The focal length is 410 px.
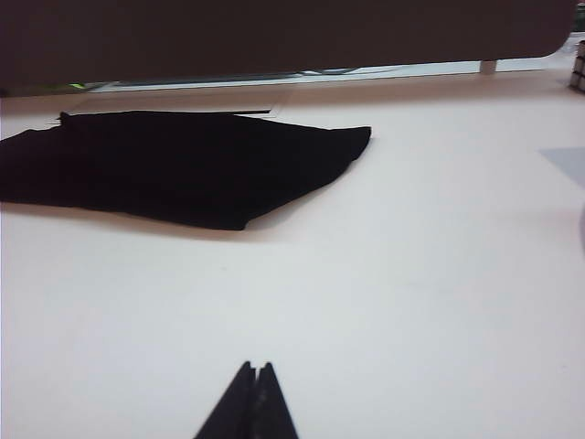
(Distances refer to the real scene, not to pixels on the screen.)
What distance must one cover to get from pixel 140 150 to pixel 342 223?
0.924 ft

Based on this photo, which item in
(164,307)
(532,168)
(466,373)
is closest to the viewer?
(466,373)

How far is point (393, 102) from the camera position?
23.13 inches

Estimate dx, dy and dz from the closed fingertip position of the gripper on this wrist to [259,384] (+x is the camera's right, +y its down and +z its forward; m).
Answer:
(-0.013, 0.056, 0.138)

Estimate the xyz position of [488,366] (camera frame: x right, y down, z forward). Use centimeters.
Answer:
(10.7, 8.3, 23.5)

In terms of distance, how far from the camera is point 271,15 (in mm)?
633

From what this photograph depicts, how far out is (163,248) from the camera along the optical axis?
1.195 feet

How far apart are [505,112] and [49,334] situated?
20.82 inches

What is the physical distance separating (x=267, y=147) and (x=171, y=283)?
209 mm

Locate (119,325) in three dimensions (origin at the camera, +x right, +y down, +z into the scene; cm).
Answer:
(-12.6, 7.5, 29.4)

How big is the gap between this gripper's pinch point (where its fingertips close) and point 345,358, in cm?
16.6

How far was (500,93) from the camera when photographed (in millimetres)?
569

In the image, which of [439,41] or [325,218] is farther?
[439,41]

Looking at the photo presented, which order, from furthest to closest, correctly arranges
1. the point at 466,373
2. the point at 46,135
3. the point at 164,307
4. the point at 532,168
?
the point at 46,135, the point at 532,168, the point at 164,307, the point at 466,373

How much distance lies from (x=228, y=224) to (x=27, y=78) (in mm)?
680

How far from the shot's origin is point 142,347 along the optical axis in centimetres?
27.5

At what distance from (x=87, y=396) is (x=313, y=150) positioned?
315 millimetres

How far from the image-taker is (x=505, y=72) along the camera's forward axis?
2.090 ft

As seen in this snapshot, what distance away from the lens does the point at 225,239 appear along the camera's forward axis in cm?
36.6

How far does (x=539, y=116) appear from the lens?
497 millimetres

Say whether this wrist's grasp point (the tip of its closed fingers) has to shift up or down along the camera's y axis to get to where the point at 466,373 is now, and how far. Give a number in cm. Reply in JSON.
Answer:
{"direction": "down", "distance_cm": 5.0}

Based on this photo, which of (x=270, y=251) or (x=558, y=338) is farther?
(x=270, y=251)

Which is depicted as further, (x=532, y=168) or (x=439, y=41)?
(x=439, y=41)

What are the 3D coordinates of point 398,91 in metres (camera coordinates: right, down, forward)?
(0.151, -0.188, 0.621)

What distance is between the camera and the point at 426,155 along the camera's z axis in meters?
0.450

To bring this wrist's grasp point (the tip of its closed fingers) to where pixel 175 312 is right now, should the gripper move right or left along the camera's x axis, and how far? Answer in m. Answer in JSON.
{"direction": "left", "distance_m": 0.079}

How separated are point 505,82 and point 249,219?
456 mm
